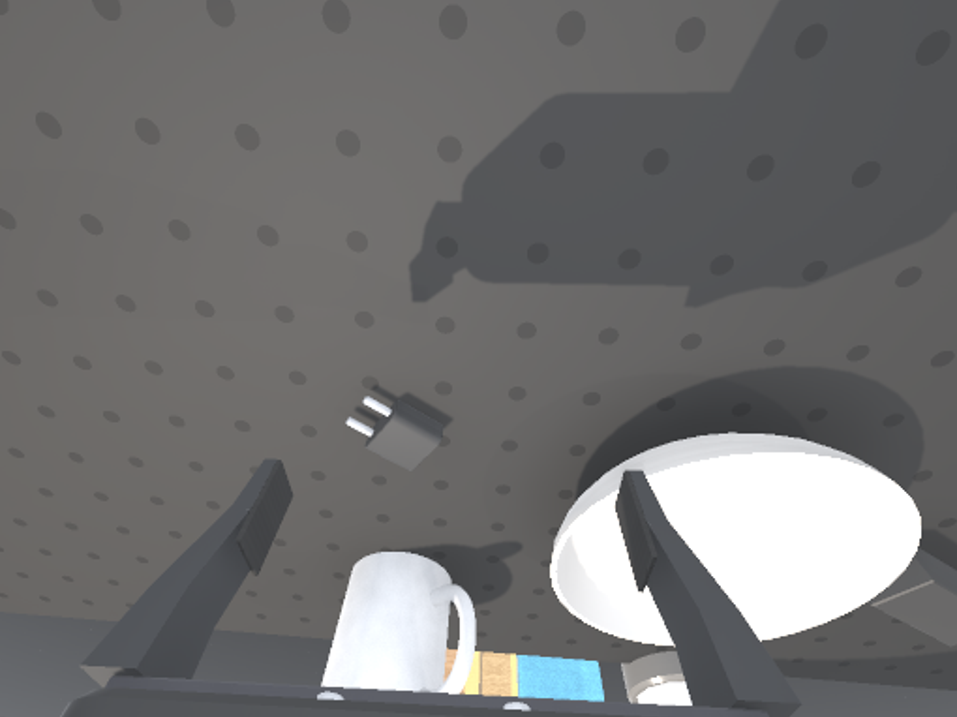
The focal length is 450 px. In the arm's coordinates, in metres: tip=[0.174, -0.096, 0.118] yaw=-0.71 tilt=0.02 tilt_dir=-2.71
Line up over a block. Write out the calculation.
Block: pixel (939, 601)
Where the gripper would land: (465, 336)
Gap right in the image ≈ 0.283 m
Gap up in the image ≈ -0.159 m
Image right, in the arm's axes = (cos(yaw), sin(yaw)) = (cos(-0.71), sin(-0.71)) = (0.758, -0.652)
Image up, in the arm's axes = (-sin(yaw), cos(yaw)) = (0.652, 0.758)
Move = gap right × image right + gap up × image up = 0.283 × (0.758, -0.652) + (-0.159) × (0.652, 0.758) = (0.111, -0.305) m
Target = tip + move = (0.174, -0.096) + (0.111, -0.305) = (0.285, -0.401) m
Distance to move = √(0.111² + (-0.305)²) = 0.325 m
Lined up before the move (within 0.02 m)? 0.325 ≥ 0.02, so no
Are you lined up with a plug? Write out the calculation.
Plug: pixel (400, 434)
Where the gripper would land: (465, 336)
Gap right in the image ≈ -0.033 m
Gap up in the image ≈ -0.051 m
Image right, in the arm's axes = (cos(yaw), sin(yaw)) = (cos(-0.71), sin(-0.71)) = (0.758, -0.652)
Image up, in the arm's axes = (-sin(yaw), cos(yaw)) = (0.652, 0.758)
Move = gap right × image right + gap up × image up = -0.033 × (0.758, -0.652) + (-0.051) × (0.652, 0.758) = (-0.058, -0.017) m
Target = tip + move = (0.174, -0.096) + (-0.058, -0.017) = (0.116, -0.113) m
Distance to move = √((-0.058)² + (-0.017)²) = 0.060 m
Lined up (within 0.02 m)? 0.060 ≥ 0.02, so no
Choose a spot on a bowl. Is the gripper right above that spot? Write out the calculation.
Bowl: pixel (745, 532)
Where the gripper would land: (465, 336)
Gap right in the image ≈ 0.176 m
Gap up in the image ≈ -0.137 m
Image right, in the arm's axes = (cos(yaw), sin(yaw)) = (cos(-0.71), sin(-0.71)) = (0.758, -0.652)
Image up, in the arm's axes = (-sin(yaw), cos(yaw)) = (0.652, 0.758)
Move = gap right × image right + gap up × image up = 0.176 × (0.758, -0.652) + (-0.137) × (0.652, 0.758) = (0.044, -0.219) m
Target = tip + move = (0.174, -0.096) + (0.044, -0.219) = (0.218, -0.315) m
Distance to move = √(0.044² + (-0.219)²) = 0.223 m
Lined up (within 0.02 m)? 0.223 ≥ 0.02, so no
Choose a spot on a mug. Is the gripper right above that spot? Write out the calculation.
Mug: pixel (400, 627)
Where the gripper would land: (465, 336)
Gap right in the image ≈ -0.039 m
Gap up in the image ≈ -0.186 m
Image right, in the arm's axes = (cos(yaw), sin(yaw)) = (cos(-0.71), sin(-0.71)) = (0.758, -0.652)
Image up, in the arm's axes = (-sin(yaw), cos(yaw)) = (0.652, 0.758)
Move = gap right × image right + gap up × image up = -0.039 × (0.758, -0.652) + (-0.186) × (0.652, 0.758) = (-0.151, -0.116) m
Target = tip + move = (0.174, -0.096) + (-0.151, -0.116) = (0.023, -0.212) m
Distance to move = √((-0.151)² + (-0.116)²) = 0.190 m
Lined up (within 0.02 m)? 0.190 ≥ 0.02, so no
